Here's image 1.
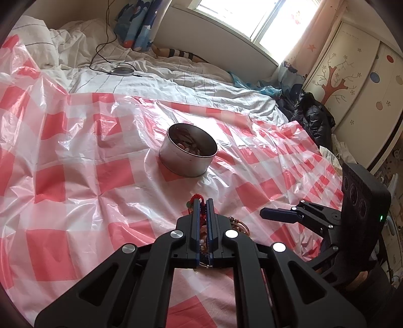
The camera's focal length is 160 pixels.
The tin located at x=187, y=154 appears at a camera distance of 24 cm.
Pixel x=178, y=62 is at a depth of 79 cm.
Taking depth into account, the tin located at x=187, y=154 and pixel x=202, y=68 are 87 cm apart.
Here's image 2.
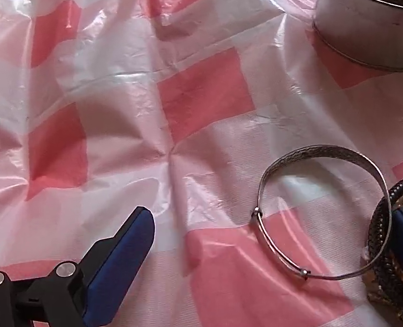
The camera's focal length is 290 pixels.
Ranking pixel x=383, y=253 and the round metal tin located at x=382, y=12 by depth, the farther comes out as the round metal tin located at x=382, y=12.
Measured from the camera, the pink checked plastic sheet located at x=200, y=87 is 17 cm away.
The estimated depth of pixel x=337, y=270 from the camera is 10 cm.
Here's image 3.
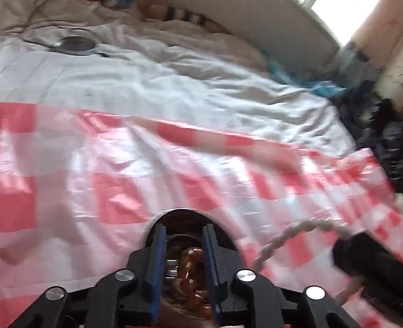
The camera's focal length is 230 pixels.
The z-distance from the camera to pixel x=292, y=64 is 115 cm.
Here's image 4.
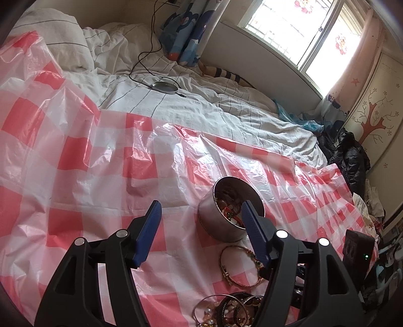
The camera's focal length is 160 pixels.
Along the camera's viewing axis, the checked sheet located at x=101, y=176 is 18 cm out.
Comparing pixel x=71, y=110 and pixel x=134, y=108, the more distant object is pixel x=134, y=108.
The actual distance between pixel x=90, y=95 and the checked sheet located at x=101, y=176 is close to 23 cm.
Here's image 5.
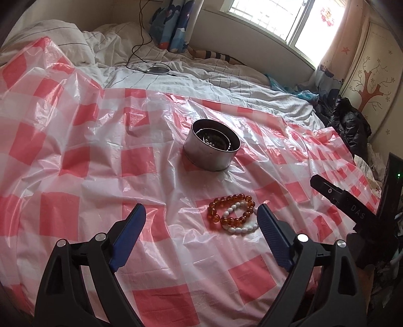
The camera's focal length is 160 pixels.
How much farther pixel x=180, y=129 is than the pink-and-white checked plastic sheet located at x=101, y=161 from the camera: 11 cm.
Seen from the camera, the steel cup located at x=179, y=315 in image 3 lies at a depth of 13 cm.
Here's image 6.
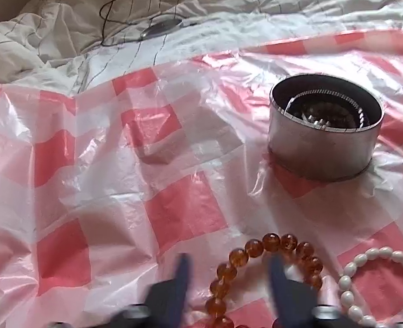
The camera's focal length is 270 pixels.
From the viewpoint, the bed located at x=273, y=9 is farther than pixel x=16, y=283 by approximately 44 cm.
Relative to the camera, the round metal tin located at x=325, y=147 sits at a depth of 18 cm.
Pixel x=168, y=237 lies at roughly 19 cm from the camera.
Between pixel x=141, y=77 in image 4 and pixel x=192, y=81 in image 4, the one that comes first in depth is pixel x=141, y=77 in image 4.
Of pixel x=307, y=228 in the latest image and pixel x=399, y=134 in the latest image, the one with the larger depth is pixel x=399, y=134 in the latest image.
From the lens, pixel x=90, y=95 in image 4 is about 26 cm away.
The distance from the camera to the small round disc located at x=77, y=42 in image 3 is 41 cm.
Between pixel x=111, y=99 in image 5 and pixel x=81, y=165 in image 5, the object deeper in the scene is pixel x=111, y=99 in image 5.
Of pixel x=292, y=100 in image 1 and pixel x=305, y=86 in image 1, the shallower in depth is pixel x=292, y=100 in image 1.
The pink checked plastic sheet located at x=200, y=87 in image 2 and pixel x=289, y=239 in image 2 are 10 cm apart.
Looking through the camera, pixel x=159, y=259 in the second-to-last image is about 13 cm away.
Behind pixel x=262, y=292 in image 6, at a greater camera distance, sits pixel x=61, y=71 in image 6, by 37 cm.
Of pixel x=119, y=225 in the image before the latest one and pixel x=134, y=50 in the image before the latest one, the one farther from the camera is pixel x=134, y=50 in the image before the latest one.
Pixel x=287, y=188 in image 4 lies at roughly 39 cm from the camera.
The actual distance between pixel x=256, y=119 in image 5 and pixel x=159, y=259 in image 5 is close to 48 cm.
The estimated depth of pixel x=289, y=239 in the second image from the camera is 12 cm.
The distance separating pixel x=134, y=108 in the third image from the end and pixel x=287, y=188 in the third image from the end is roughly 47 cm.
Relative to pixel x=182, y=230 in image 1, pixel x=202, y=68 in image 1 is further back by 79 cm.
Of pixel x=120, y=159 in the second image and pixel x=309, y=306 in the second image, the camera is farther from pixel x=120, y=159 in the second image.
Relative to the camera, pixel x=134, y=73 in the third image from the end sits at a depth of 52 cm.
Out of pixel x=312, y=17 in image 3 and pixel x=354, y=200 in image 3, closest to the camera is pixel x=354, y=200 in image 3.
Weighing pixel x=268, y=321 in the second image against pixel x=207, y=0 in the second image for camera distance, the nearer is pixel x=268, y=321 in the second image.
